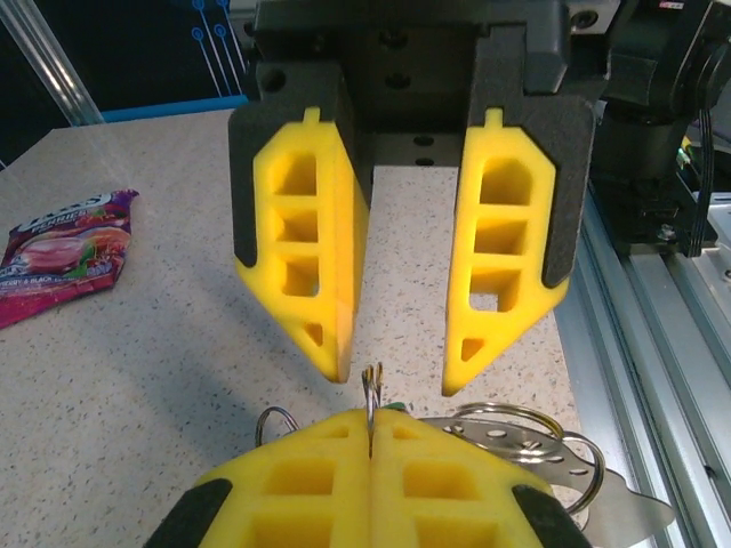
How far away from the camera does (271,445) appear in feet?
0.245

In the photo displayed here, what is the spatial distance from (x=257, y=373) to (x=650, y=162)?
34.8 cm

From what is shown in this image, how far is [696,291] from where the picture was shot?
30.0cm

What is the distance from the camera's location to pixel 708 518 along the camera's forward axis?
211 millimetres

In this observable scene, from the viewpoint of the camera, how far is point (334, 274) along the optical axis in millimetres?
104

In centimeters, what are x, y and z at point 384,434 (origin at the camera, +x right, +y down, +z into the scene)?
(0.3, 2.8, 7.8)

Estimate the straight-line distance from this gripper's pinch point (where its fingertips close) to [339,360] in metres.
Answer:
0.022

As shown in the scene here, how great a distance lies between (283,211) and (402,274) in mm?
260

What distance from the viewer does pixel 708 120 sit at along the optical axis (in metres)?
0.312

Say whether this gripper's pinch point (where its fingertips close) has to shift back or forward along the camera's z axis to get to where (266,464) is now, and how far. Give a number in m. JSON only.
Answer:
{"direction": "back", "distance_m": 0.024}

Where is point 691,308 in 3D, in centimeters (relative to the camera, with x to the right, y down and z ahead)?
(21.6, 2.3, 29.1)

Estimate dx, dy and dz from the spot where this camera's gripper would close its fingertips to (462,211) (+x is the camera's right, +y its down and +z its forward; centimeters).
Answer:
(2.0, -4.8, 0.3)

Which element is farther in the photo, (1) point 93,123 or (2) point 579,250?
(1) point 93,123

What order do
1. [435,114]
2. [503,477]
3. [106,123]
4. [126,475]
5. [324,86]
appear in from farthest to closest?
[106,123] > [126,475] > [435,114] > [324,86] > [503,477]

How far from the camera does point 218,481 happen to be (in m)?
0.064

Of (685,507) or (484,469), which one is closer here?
(484,469)

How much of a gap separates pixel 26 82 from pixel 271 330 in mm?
652

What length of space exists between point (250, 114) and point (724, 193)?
1.370ft

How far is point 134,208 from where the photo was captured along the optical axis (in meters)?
0.500

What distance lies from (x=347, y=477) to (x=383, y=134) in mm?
104

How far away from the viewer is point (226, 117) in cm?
64.1

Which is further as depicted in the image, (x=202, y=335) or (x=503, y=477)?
(x=202, y=335)

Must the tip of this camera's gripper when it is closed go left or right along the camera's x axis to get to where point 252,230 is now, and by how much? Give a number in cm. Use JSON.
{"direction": "left", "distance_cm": 2.8}

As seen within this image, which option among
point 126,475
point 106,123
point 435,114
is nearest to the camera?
point 435,114

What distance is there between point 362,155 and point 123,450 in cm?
26.5

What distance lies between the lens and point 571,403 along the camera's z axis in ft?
0.851

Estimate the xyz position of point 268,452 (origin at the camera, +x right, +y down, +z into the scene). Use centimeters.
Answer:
(-1.6, 2.9, 7.2)
